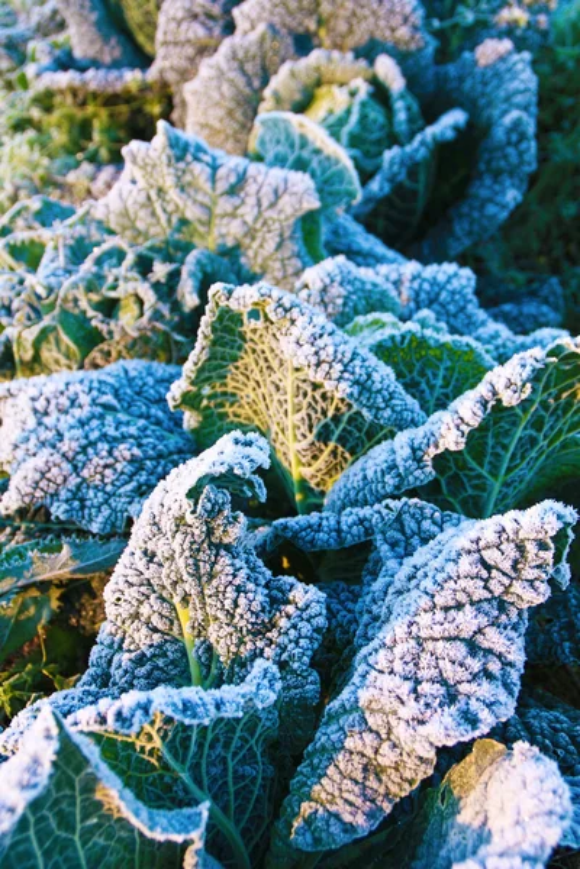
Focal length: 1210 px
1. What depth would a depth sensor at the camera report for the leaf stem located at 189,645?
about 62.8 cm
